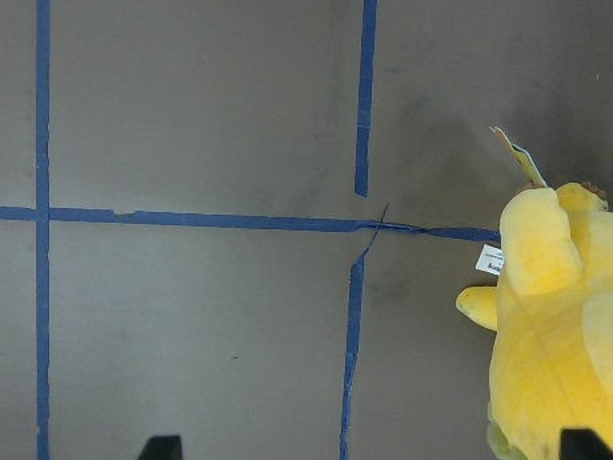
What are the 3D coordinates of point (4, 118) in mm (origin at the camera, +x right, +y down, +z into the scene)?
(-226, -84, 468)

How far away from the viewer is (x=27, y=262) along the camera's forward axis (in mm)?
480

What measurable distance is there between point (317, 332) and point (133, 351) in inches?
5.66

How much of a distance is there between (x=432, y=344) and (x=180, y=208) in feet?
0.725

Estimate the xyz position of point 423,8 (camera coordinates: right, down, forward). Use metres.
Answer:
(0.086, -0.164, 0.454)

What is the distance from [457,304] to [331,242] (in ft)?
0.352

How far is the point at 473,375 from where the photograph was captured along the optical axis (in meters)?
0.484

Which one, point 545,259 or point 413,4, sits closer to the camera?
point 545,259

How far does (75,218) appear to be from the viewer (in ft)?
1.559

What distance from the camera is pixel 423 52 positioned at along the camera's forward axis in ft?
1.501

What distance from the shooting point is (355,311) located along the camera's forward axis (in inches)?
18.89

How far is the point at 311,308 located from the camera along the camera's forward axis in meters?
0.480

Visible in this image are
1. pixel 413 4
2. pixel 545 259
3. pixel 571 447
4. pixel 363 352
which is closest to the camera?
pixel 571 447

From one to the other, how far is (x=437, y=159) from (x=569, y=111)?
10.5cm

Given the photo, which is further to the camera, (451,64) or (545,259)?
(451,64)

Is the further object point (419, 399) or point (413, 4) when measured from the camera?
point (419, 399)

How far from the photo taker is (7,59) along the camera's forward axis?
0.463m

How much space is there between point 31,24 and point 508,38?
354 millimetres

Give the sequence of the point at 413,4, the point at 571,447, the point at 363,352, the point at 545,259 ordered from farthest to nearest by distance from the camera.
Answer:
the point at 363,352
the point at 413,4
the point at 545,259
the point at 571,447

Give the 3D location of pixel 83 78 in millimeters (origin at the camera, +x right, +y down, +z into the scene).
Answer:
(-166, -113, 463)

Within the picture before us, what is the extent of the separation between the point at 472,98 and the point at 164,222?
0.823ft

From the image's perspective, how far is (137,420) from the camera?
49.2 centimetres

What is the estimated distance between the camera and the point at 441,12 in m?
0.454
